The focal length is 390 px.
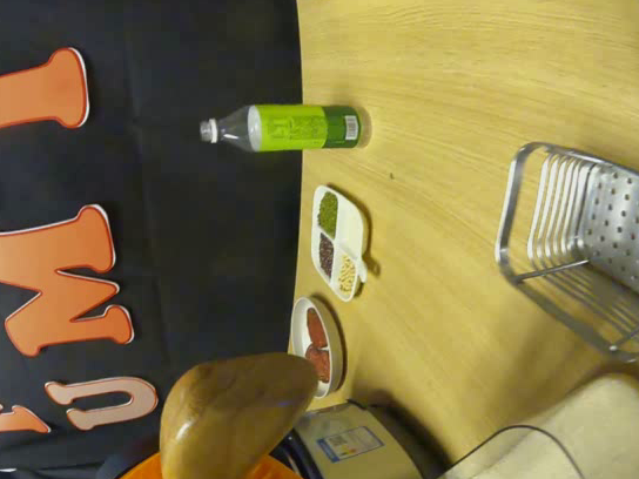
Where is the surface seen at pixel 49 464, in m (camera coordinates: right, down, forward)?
(-0.817, 0.844, 0.771)

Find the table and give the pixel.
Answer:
(481, 32)

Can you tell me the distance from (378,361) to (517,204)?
0.36 m

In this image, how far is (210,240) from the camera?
2.376 ft

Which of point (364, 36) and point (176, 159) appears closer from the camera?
point (364, 36)

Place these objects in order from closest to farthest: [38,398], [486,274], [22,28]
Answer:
1. [486,274]
2. [22,28]
3. [38,398]

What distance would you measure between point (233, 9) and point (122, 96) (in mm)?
264

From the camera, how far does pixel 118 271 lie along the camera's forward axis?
2.182 ft

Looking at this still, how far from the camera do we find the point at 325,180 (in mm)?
636

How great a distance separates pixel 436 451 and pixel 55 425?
3.262 feet

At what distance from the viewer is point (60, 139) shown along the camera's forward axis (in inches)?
20.04

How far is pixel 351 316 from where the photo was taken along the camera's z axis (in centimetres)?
62.4

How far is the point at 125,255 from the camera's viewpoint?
2.155 feet

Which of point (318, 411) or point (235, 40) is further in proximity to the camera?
point (235, 40)

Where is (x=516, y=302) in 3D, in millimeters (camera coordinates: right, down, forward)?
(178, 54, 295)

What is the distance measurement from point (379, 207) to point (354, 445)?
328 mm

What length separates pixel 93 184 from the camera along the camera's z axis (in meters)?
0.57

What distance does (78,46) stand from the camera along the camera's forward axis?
45.1 cm
